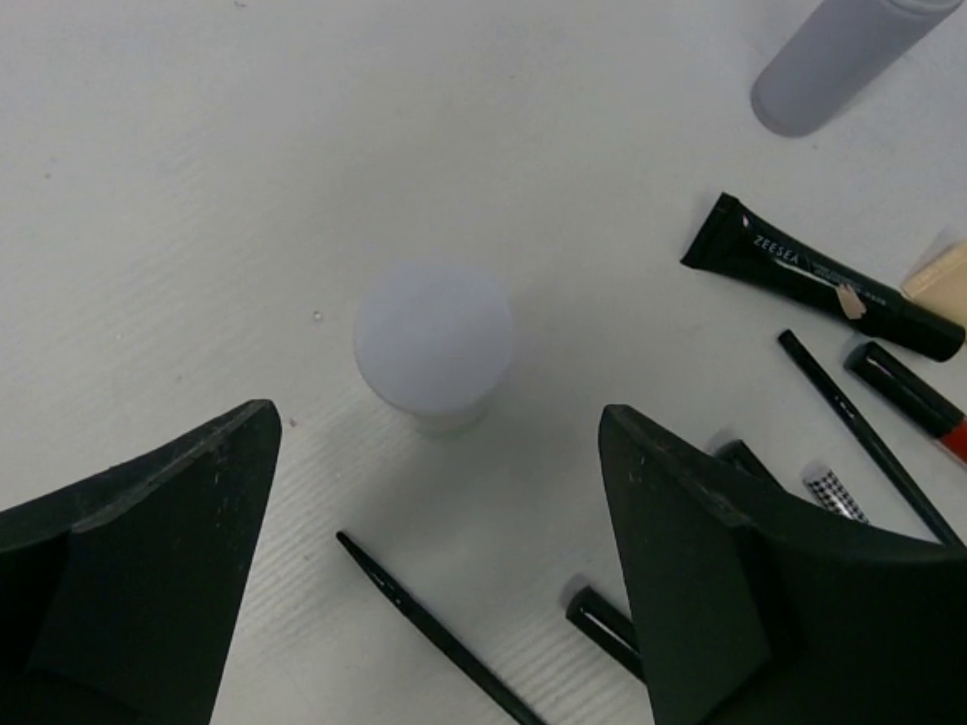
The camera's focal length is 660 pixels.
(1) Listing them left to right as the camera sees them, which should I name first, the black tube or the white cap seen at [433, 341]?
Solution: the white cap
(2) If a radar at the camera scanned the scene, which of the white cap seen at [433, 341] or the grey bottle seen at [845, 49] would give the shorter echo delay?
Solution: the white cap
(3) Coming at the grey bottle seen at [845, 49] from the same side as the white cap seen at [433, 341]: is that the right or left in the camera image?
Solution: left
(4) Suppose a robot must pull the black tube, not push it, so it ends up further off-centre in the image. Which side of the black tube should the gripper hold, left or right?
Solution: right
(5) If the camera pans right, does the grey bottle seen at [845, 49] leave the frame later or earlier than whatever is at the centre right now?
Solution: later
